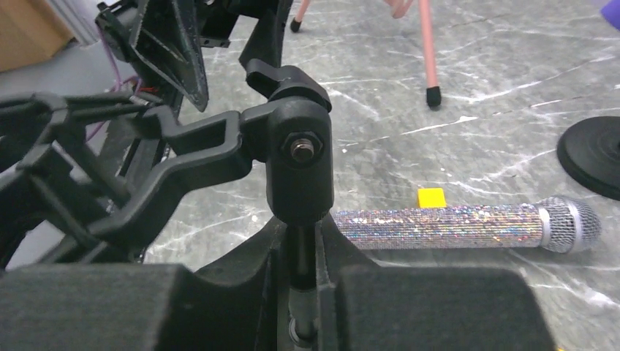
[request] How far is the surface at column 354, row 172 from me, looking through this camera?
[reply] 390mm
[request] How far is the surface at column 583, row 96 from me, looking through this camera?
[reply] 398mm
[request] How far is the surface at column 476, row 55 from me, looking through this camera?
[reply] 487mm
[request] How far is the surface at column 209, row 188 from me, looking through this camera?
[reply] 417mm
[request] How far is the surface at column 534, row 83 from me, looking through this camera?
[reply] 428mm
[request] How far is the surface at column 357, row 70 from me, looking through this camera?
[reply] 517mm
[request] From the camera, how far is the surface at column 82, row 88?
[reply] 645mm
